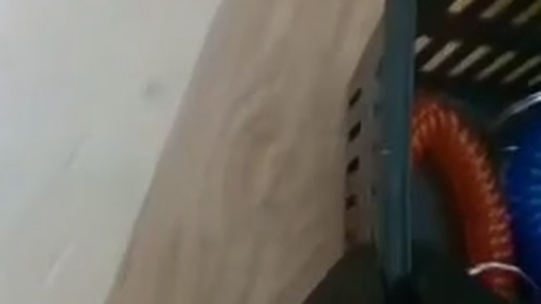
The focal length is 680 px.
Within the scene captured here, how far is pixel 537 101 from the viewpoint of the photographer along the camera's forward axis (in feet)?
0.515

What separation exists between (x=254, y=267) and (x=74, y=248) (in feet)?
0.118

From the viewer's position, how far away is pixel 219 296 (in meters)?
0.140

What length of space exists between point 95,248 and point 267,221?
0.035m

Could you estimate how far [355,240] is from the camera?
12.8cm

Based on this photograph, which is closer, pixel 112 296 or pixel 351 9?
pixel 112 296

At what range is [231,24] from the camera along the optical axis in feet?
0.489

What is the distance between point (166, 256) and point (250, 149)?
0.092 ft

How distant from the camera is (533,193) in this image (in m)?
0.149

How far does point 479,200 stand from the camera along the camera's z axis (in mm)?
147

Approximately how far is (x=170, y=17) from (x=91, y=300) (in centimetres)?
6.0

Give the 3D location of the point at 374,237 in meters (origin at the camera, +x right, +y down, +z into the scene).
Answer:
(0.015, 0.013, 0.099)

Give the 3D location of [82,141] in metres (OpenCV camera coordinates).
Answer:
(-0.036, -0.002, 0.137)

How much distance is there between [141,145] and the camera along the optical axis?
14.0 centimetres

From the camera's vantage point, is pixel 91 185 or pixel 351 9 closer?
pixel 91 185

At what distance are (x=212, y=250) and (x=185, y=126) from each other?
2.6 centimetres

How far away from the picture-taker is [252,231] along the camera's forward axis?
14.4 centimetres

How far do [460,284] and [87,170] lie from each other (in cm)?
7.9

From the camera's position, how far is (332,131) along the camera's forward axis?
15.2 cm

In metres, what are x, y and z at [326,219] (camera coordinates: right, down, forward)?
(0.012, 0.015, 0.149)
